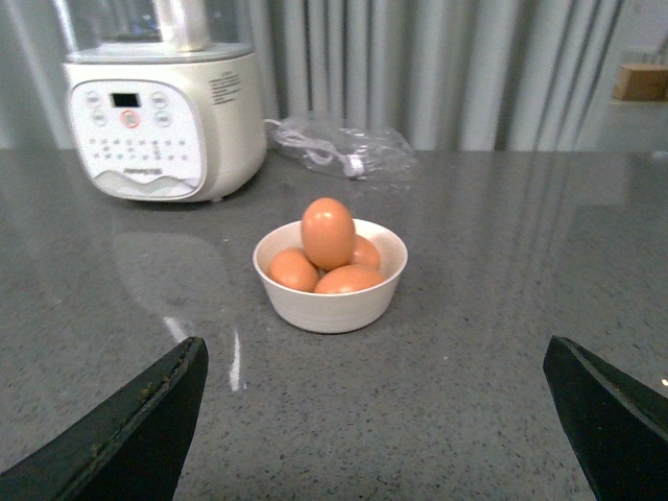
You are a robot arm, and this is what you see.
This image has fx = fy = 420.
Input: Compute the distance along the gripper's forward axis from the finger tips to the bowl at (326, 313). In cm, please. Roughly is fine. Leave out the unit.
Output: 16
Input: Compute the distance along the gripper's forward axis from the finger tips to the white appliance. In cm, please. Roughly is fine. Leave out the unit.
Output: 37
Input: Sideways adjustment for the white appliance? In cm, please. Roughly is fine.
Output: left: 18
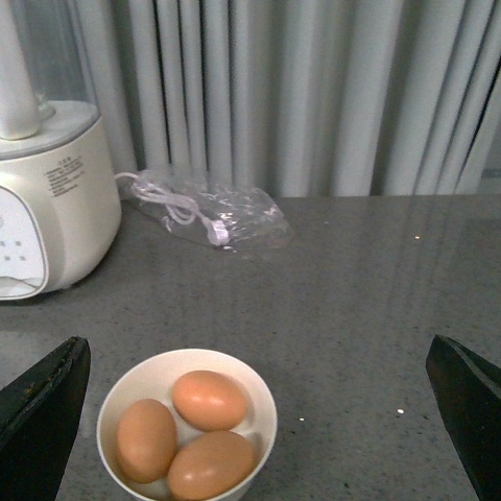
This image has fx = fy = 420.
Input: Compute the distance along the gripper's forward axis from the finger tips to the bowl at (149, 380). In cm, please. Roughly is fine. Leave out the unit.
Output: 15
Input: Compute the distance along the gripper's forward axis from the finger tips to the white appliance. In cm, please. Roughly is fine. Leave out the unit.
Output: 27
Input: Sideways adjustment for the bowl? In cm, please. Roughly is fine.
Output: left: 6
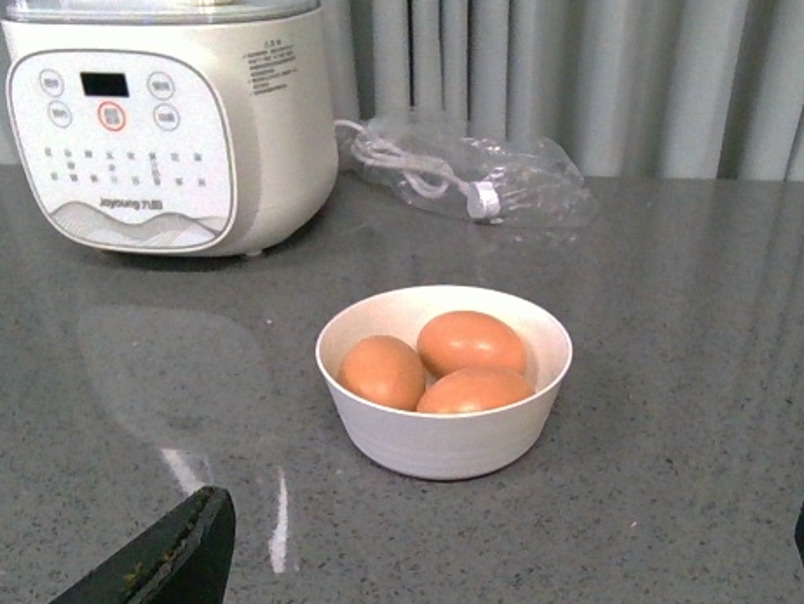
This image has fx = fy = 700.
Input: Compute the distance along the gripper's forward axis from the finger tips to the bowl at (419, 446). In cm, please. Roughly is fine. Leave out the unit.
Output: 16
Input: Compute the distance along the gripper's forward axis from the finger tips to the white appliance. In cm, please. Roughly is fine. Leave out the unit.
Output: 37
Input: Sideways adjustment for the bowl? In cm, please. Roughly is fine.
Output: left: 2
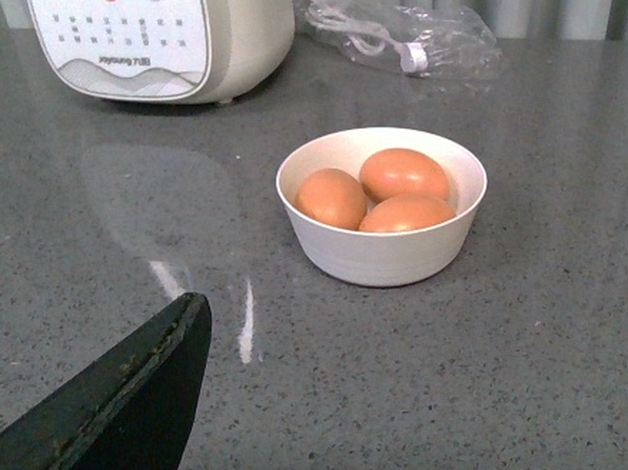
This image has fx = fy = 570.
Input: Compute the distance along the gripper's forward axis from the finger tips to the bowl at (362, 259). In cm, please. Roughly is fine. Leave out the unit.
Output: 16
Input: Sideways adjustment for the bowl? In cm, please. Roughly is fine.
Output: left: 2
